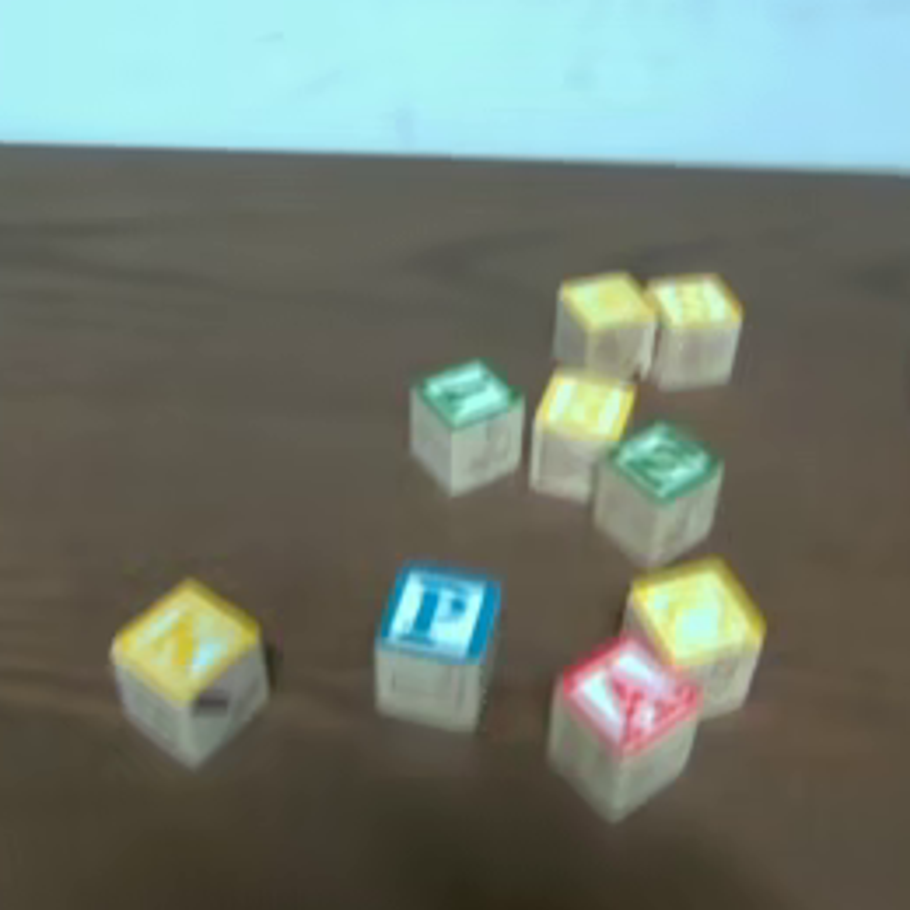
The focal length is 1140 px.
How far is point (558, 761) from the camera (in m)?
0.316
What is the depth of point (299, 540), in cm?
38.2
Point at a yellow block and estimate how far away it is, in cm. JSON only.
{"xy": [190, 638], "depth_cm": 31.1}
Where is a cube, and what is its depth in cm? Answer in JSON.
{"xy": [439, 621], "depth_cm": 31.8}
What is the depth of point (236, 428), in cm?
42.5
